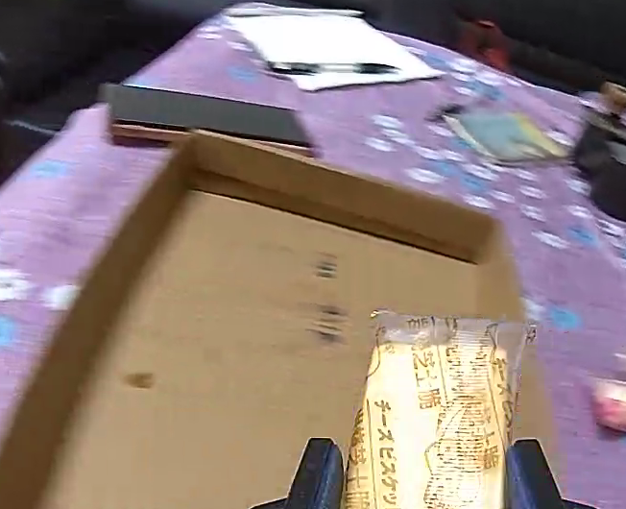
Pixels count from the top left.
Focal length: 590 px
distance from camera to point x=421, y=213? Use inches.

I'd say 14.2 inches.

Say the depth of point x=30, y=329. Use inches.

Estimated at 10.0 inches.

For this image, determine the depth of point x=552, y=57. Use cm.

About 142.8 centimetres from the camera.

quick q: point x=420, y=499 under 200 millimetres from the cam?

Yep

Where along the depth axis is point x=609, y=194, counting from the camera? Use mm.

I'd say 482 millimetres.

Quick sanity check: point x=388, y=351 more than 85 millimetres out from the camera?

Yep

